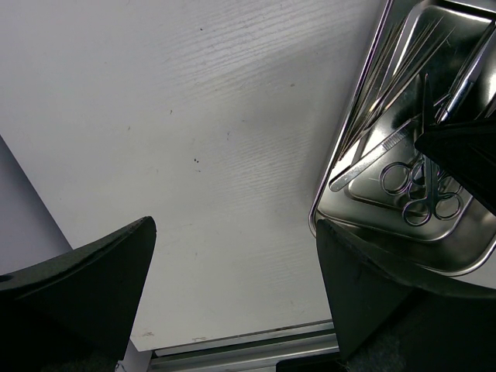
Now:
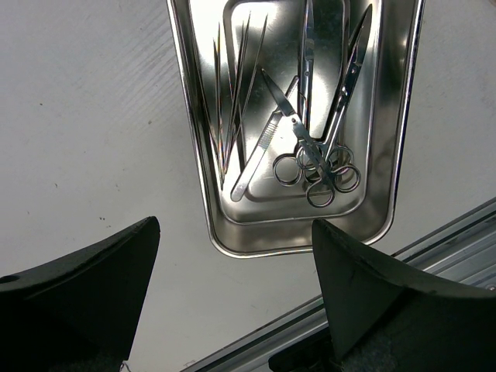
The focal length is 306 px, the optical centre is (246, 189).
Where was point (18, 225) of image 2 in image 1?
[113, 138]
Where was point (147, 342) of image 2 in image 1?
[172, 301]
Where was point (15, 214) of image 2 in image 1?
[117, 126]
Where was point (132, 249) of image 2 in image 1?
on the gripper
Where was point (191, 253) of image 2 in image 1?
[262, 227]
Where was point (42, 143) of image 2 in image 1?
[180, 66]
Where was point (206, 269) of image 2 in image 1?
[269, 248]
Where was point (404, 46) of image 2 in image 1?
out of view
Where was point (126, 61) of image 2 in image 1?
[302, 19]
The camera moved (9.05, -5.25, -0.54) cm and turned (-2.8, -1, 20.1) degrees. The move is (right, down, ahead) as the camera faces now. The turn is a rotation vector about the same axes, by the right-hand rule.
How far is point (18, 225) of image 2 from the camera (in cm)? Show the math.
In image 1: (113, 138)
Lens distortion: small
With the camera's turn undone = (113, 138) rotated by (2.8, 1, -20.1) degrees = (107, 171)
Parallax in x = 107 - 18 = 89 px
Pixels from centre = 107 - 246 = -139 px
Depth = (focal length * move right - pixels from centre * move ahead) / parallax = (306 * 9.05 - (-139) * (-0.54)) / 89 = (2769.3 - 75.06) / 89 = 2694.24 / 89 = 30.3 cm
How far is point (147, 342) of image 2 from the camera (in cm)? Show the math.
In image 1: (172, 301)
Lens distortion: small
With the camera's turn undone = (172, 301) rotated by (2.8, 1, -20.1) degrees = (218, 301)
Parallax in x = 218 - 147 = 71 px
Pixels from centre = 218 - 246 = -28 px
Depth = (focal length * move right - pixels from centre * move ahead) / parallax = (306 * 9.05 - (-28) * (-0.54)) / 71 = (2769.3 - 15.12) / 71 = 2754.18 / 71 = 38.8 cm
